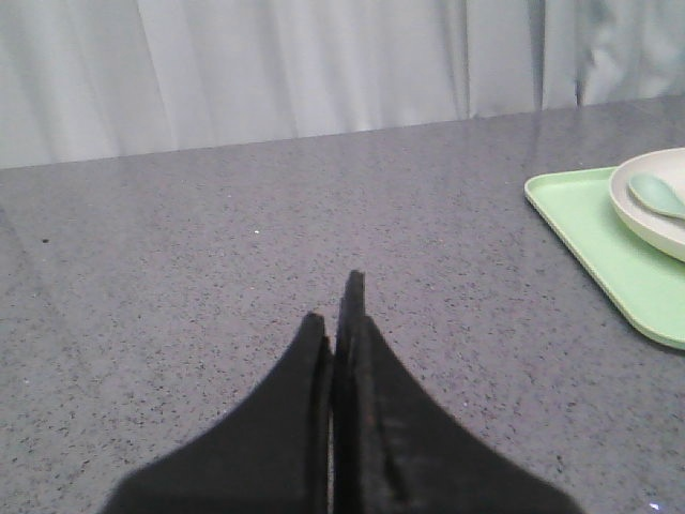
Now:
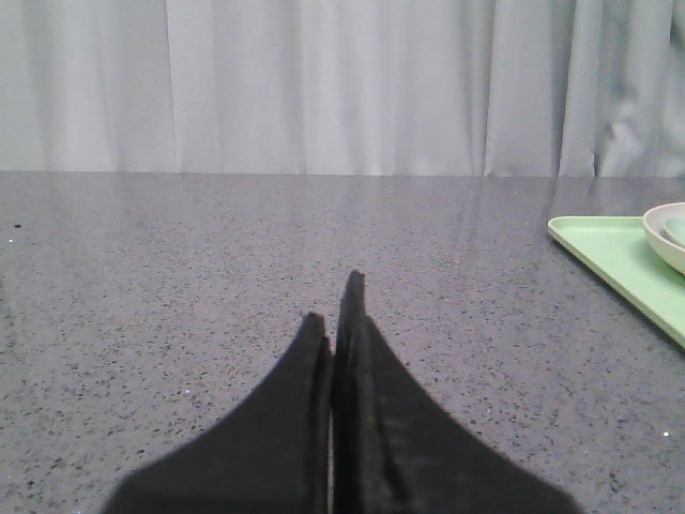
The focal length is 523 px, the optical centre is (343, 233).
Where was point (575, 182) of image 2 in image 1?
[557, 117]
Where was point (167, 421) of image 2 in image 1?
hidden
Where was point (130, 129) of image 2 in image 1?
[121, 114]
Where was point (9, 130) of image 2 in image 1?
[6, 128]
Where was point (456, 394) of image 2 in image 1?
[439, 390]
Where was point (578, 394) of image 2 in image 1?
[538, 380]
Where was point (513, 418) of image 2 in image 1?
[484, 410]
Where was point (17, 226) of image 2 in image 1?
[45, 241]
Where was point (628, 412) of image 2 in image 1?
[578, 395]
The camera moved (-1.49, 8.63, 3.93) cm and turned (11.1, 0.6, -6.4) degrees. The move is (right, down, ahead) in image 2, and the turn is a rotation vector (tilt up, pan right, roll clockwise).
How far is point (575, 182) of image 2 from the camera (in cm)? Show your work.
In image 1: (557, 117)
Lens distortion: small
Without the rotation = (557, 117) rotated by (-11.1, -0.6, 6.4) degrees = (552, 244)
Disparity in y = 244 - 182 = 62 px
Pixels from centre = 244 - 233 = 11 px
Depth = (focal length · move down - pixels from centre · move ahead) / disparity = (523 · 8.63 - 11 · 3.93) / 62 = (4513.49 - 43.23) / 62 = 4470.26 / 62 = 72.1 cm
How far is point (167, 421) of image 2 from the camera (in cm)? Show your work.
In image 1: hidden, so can't triangulate
Depth ≈ 24.9 cm
